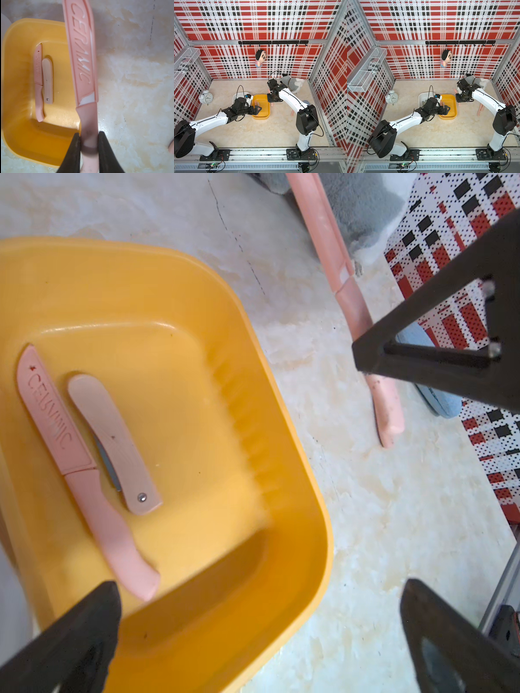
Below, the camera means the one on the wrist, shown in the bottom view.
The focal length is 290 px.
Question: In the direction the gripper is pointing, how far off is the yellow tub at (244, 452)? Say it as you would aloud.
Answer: Fifteen centimetres

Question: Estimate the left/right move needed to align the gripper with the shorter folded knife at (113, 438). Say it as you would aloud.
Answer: Ten centimetres left

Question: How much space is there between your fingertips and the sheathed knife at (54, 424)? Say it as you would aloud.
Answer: Seventeen centimetres

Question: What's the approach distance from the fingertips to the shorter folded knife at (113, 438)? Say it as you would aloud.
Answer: Twelve centimetres

